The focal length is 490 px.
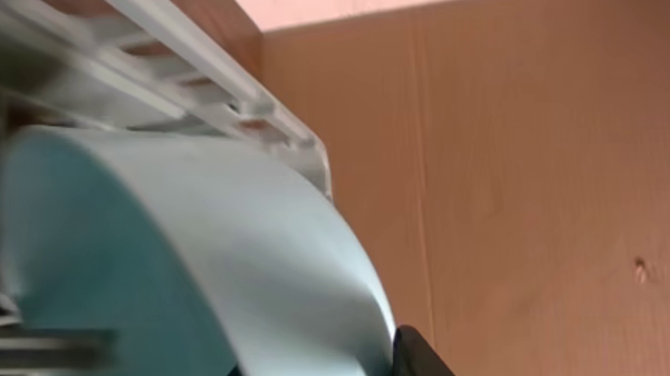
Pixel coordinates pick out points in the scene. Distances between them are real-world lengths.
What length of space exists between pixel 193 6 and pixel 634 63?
0.418 m

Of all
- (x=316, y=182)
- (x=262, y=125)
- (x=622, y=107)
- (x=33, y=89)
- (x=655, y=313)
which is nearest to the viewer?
(x=33, y=89)

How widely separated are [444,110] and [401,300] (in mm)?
203

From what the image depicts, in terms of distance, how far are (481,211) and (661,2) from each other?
0.882 ft

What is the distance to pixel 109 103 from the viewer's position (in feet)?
0.740

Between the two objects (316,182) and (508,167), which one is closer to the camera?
(316,182)

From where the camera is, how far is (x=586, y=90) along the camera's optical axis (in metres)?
0.485

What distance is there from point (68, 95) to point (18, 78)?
0.024 m

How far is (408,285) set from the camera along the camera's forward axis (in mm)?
499

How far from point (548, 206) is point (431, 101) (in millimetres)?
159

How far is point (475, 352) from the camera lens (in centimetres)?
47.4

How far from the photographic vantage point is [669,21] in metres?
0.475

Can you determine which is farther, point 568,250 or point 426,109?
point 426,109

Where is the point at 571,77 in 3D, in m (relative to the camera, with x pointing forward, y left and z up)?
(0.491, -0.236, 0.111)

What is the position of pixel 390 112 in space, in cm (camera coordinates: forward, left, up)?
(53.2, -6.0, 8.2)

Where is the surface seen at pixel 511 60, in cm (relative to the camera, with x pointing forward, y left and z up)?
(50.9, -18.3, 13.2)

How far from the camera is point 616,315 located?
0.449m

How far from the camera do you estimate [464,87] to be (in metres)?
0.517

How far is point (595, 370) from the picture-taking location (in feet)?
1.467

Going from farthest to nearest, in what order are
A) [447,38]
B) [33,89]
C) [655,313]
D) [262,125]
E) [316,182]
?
[447,38] > [655,313] > [316,182] > [262,125] > [33,89]

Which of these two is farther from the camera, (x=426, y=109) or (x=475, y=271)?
(x=426, y=109)

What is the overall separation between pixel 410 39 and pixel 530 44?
0.124 m

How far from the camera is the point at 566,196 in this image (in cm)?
47.5
